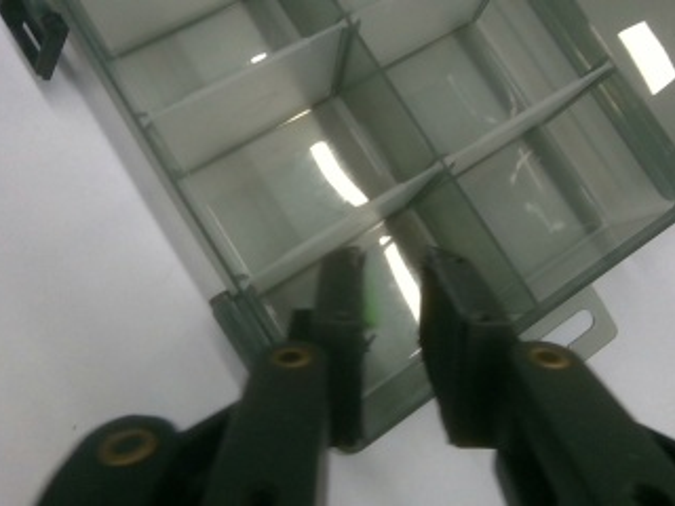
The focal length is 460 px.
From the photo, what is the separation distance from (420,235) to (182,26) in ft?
0.364

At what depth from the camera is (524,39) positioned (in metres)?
0.176

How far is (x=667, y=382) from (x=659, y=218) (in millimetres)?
71

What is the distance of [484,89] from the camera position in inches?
6.77

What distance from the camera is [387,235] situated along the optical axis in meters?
0.158

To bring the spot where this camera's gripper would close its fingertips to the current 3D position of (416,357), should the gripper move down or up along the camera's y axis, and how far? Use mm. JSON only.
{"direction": "down", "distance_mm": 28}

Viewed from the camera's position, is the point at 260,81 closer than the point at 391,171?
Yes

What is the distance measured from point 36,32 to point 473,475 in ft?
0.646

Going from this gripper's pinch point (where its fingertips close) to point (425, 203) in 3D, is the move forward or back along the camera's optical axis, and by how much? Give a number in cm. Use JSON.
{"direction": "forward", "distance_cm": 3.6}

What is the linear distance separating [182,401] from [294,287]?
0.164ft

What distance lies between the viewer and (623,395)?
0.531 feet

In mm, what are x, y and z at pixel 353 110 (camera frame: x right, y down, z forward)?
(6, -50, 161)

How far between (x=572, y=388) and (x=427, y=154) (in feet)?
0.267

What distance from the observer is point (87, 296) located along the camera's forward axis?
5.78 inches

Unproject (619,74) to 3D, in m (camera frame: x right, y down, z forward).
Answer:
(0.084, -0.053, 0.134)

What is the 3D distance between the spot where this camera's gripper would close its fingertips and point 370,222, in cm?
3.5

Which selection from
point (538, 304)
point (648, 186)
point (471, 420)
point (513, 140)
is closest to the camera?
point (471, 420)

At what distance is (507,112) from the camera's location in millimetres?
172

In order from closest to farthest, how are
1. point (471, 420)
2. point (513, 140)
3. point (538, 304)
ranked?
point (471, 420), point (538, 304), point (513, 140)

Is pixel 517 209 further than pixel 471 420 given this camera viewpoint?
Yes

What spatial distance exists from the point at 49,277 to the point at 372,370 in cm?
10.7

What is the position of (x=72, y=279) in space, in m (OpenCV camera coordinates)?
(-0.084, 0.008, 0.147)

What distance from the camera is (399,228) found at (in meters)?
0.159

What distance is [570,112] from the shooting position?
0.172 metres

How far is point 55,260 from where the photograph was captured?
0.484ft

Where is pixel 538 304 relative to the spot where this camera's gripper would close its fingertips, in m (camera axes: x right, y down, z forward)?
(0.043, 0.008, 0.011)

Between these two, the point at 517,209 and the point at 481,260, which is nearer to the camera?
the point at 481,260
